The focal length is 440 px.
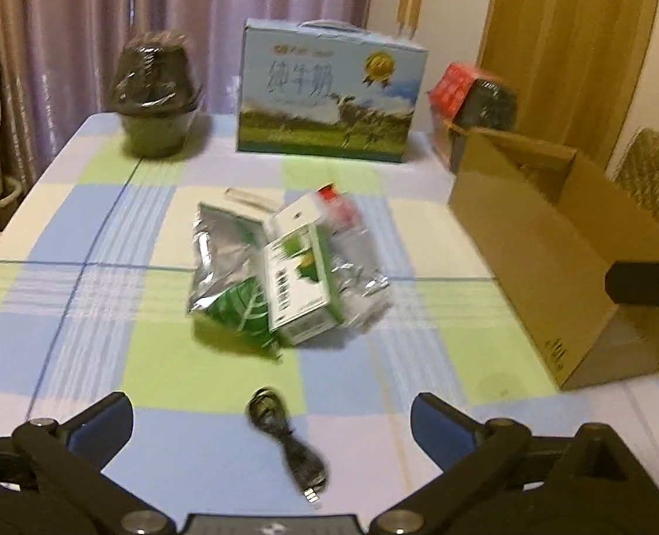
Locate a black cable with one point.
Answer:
[290,455]

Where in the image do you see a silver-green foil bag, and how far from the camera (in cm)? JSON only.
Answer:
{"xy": [225, 269], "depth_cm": 38.5}

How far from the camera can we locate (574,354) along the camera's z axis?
0.367 meters

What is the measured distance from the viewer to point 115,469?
0.254m

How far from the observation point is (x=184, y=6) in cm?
127.3

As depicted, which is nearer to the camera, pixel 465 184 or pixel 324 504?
pixel 324 504

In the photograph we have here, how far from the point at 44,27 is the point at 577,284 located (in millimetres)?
1703

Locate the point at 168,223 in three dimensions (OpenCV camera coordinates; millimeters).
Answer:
(-187, -53, 488)

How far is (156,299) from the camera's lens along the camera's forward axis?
15.47 inches

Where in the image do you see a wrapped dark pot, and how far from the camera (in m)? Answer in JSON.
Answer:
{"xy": [156, 93], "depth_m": 0.527}

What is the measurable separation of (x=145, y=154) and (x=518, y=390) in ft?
1.905

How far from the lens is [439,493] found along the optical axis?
2.71 inches

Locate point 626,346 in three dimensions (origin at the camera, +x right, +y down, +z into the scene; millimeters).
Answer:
(302, 73, 360)

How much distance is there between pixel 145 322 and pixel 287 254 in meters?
0.148

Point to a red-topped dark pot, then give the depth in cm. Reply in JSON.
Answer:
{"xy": [481, 93], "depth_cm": 63.5}

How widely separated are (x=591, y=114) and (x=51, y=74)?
1741 mm

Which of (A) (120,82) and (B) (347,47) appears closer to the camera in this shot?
(A) (120,82)

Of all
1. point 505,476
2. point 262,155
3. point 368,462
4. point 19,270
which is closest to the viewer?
point 505,476

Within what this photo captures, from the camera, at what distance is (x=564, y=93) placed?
864mm

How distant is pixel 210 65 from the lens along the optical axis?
144.8cm

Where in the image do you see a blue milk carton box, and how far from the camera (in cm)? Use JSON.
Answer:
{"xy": [328, 92], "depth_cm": 62.0}

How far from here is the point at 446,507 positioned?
6.4 centimetres

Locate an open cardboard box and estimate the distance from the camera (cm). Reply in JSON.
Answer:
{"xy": [557, 246], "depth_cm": 39.7}
